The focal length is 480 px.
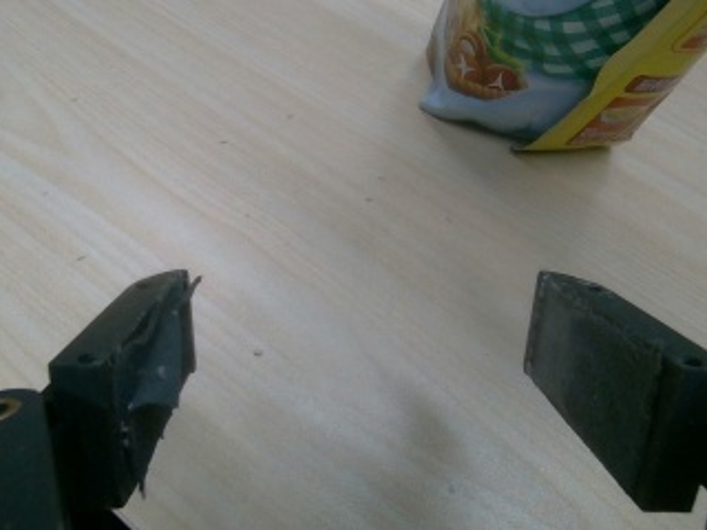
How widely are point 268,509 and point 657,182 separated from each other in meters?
0.179

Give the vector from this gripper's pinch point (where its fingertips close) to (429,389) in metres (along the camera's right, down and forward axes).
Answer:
(0.021, 0.027, 0.019)

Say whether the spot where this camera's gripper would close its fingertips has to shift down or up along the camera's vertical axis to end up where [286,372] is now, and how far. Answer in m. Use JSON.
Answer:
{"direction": "down", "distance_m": 0.022}

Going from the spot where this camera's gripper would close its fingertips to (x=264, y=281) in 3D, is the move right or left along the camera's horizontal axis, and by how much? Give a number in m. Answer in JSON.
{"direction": "left", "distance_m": 0.026}

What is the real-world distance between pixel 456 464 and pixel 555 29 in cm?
11.8

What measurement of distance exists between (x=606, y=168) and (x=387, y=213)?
3.58 inches

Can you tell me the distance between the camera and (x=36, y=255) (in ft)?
0.427

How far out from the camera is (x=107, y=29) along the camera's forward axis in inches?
7.10

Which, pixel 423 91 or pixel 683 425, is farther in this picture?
pixel 423 91

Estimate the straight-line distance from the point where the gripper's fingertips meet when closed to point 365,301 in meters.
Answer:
0.029

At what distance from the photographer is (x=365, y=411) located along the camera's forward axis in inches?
4.94

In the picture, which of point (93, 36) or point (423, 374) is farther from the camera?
point (93, 36)

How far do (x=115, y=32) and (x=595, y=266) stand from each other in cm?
19.6

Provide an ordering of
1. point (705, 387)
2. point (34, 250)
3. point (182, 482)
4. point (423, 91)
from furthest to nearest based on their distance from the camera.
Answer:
point (423, 91) → point (34, 250) → point (182, 482) → point (705, 387)

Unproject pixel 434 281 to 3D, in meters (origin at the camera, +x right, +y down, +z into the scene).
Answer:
(0.024, 0.005, 0.149)

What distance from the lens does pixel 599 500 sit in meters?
0.125

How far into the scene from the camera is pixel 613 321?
7.9 cm

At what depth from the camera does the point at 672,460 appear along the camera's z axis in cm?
7.1

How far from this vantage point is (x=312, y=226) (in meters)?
0.151

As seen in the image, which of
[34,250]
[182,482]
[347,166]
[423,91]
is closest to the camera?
[182,482]

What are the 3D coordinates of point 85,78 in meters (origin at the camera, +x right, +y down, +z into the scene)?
(-0.097, -0.068, 0.166)

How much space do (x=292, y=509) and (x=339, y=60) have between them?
0.162m

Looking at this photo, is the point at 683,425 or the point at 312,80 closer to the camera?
the point at 683,425

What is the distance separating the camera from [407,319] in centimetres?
14.1

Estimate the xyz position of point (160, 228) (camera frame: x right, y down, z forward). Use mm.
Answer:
(-59, -11, 141)

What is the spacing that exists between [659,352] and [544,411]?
0.070 m

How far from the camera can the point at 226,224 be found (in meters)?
0.146
